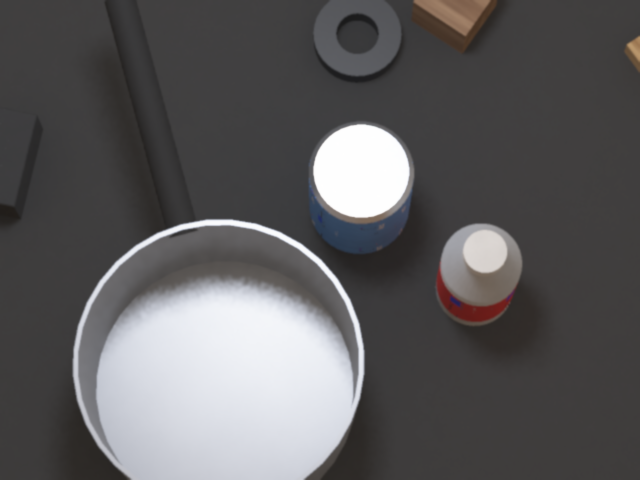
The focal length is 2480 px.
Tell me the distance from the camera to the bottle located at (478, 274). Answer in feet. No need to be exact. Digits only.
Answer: 6
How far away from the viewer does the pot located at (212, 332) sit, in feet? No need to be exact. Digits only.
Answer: 6
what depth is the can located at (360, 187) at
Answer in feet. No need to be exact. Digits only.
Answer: 6
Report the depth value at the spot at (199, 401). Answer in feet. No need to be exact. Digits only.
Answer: 6
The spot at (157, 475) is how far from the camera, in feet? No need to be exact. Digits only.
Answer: 6
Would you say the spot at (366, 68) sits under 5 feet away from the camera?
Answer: no
